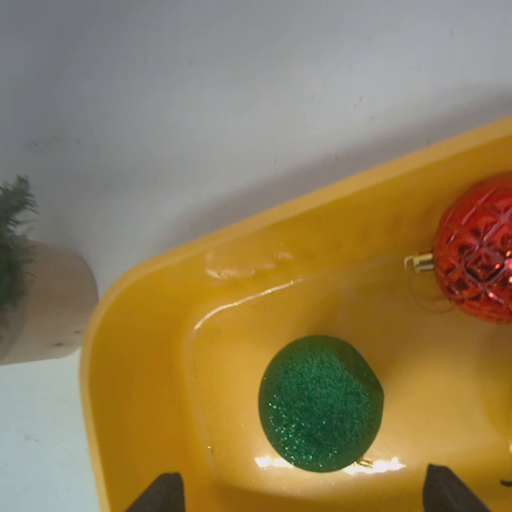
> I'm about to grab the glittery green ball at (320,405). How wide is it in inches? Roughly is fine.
The real-world width of the glittery green ball at (320,405) is close to 2 inches.
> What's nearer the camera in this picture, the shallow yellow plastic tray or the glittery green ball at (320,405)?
In the comparison between the shallow yellow plastic tray and the glittery green ball at (320,405), the closer to the camera is the glittery green ball.
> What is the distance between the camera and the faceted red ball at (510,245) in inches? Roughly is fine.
Relative to the camera, the faceted red ball at (510,245) sits at a depth of 5 inches.
